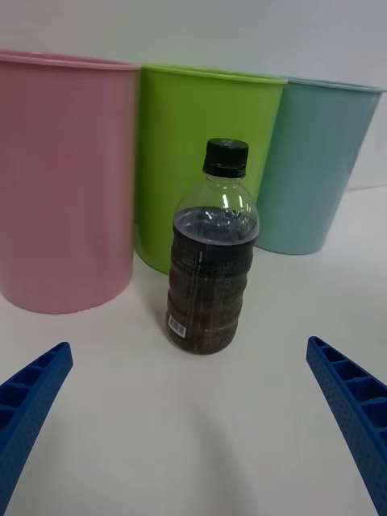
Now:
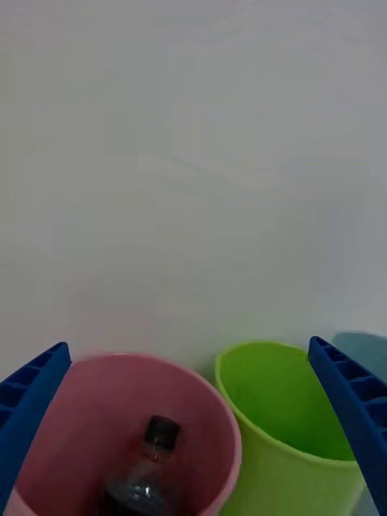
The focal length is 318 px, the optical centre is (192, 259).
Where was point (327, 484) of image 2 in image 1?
[224, 105]
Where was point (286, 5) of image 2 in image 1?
out of view
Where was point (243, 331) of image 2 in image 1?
[174, 62]
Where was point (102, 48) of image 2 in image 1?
out of view
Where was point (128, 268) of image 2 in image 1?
out of view
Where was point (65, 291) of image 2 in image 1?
out of view
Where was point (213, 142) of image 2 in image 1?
out of view
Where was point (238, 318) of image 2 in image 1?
[165, 43]
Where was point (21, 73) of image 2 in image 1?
out of view
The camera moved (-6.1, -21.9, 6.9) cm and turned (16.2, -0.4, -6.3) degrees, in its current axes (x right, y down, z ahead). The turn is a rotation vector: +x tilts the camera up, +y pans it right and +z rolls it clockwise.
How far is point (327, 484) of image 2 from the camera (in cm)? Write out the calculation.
Same point in image 1: (224, 105)
Lens distortion: small
With the camera's turn undone = (224, 105) rotated by (-16.2, 0.4, 6.3) degrees = (234, 209)
Disparity in y = 209 − 484 = -275 px
Pixels from centre = 209 − 259 = -50 px
Depth = (focal length × move down − pixels from centre × move ahead) ÷ disparity = (318 × (-21.9) − (-50) × 6.9) ÷ (-275) = (-6964.2 − (-345)) ÷ (-275) = -6619.2 ÷ (-275) = 24.1 cm
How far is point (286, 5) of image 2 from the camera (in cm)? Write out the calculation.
Same point in image 1: out of view, so can't triangulate
Depth by eye ≈ 30.3 cm
